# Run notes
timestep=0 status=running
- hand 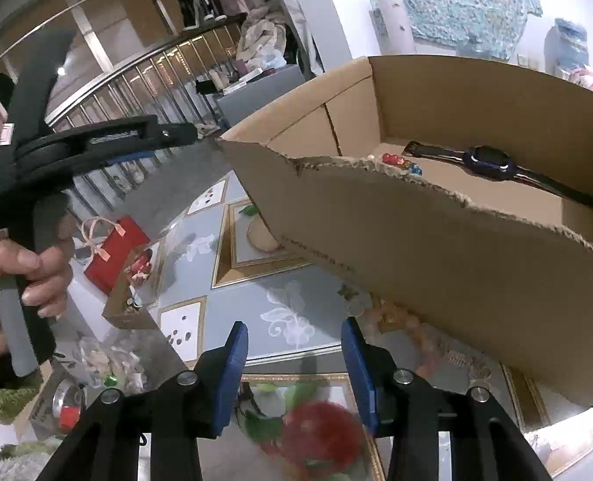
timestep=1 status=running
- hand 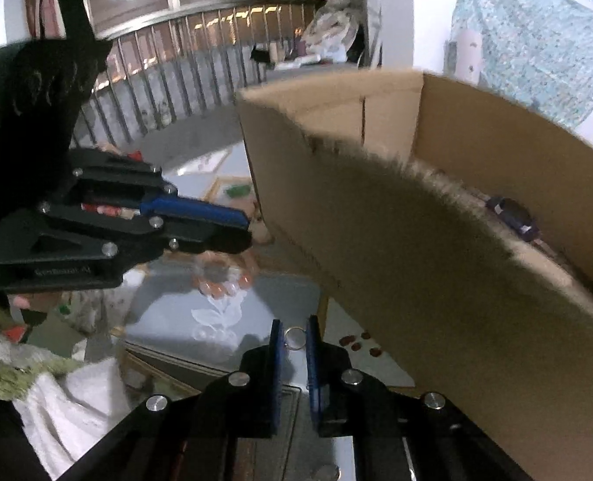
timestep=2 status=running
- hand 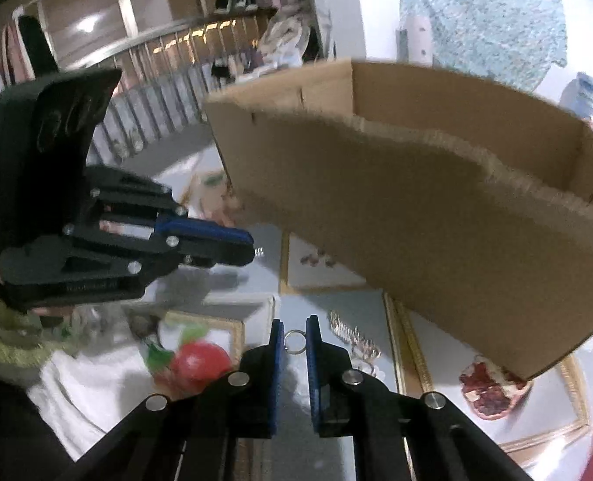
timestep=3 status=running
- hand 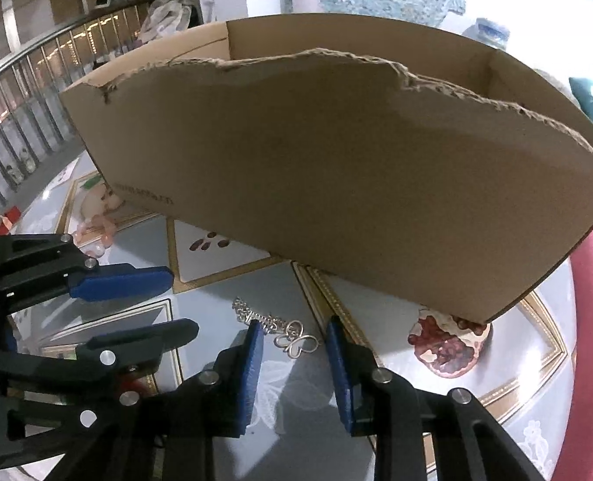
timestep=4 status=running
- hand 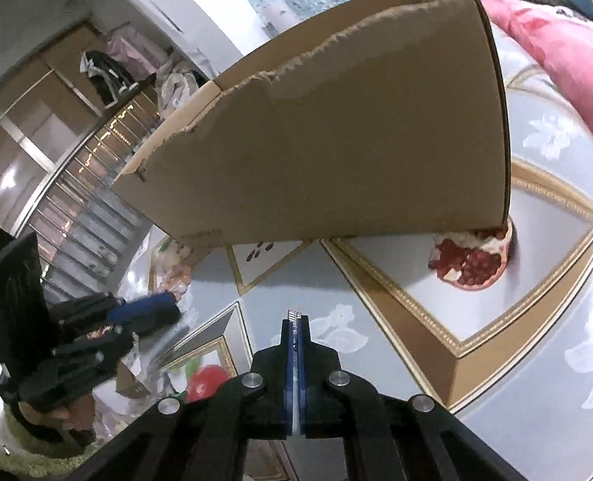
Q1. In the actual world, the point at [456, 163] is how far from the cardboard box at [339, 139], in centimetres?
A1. About 5.0 cm.

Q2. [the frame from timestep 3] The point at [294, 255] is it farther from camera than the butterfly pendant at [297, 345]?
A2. Yep.

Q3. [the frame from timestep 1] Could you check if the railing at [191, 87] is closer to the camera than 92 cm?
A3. Nope.

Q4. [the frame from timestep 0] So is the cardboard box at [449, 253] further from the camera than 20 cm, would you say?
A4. Nope.

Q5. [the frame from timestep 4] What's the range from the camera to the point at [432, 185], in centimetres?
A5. About 10.9 cm.

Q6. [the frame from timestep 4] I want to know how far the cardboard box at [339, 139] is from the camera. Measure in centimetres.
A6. About 10.6 cm.

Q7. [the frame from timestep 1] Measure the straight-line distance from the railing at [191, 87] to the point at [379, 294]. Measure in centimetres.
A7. About 257.1 cm.

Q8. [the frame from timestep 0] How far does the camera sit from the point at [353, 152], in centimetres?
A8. About 28.8 cm.

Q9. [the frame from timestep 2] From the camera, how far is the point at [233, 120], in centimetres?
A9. About 18.1 cm.

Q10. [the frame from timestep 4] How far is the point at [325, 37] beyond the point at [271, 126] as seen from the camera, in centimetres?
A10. About 5.7 cm.

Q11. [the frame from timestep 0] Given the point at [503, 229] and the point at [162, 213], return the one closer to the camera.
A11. The point at [503, 229].

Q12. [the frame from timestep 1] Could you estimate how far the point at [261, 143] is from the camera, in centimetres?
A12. About 15.8 cm.

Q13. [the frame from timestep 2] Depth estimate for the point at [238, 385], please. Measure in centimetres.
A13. About 7.2 cm.

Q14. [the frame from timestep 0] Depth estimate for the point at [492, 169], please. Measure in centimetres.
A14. About 21.2 cm.

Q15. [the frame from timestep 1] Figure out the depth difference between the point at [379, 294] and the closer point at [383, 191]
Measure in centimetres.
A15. About 3.9 cm.

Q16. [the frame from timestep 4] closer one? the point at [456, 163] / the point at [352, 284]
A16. The point at [456, 163].

